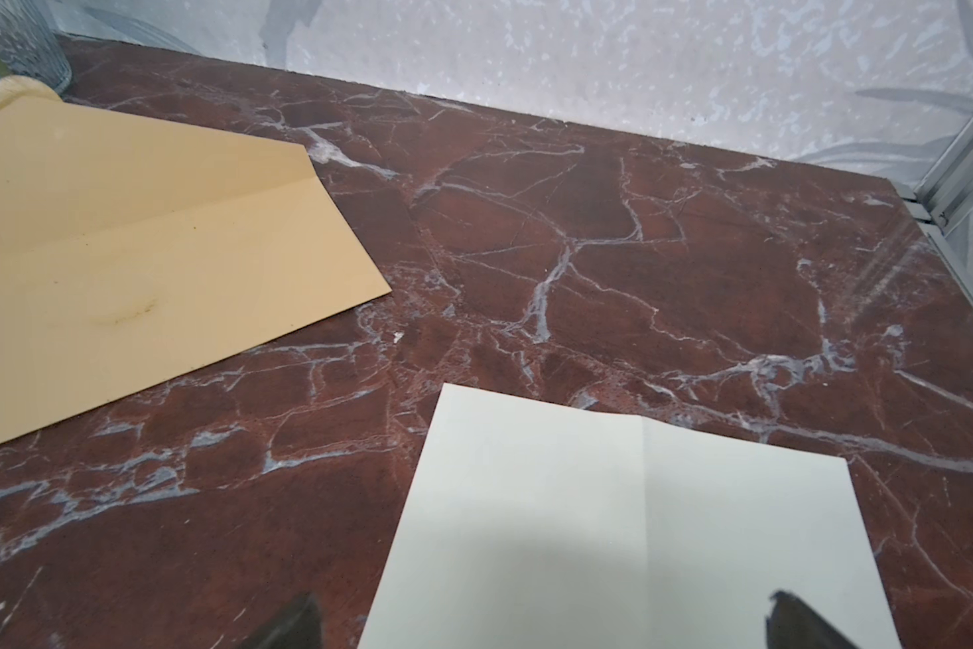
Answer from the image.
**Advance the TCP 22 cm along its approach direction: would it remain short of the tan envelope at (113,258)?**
No

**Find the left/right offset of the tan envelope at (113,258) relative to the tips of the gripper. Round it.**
Left by 0.22 m

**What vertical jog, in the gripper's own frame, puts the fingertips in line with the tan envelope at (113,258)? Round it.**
Up by 0.03 m

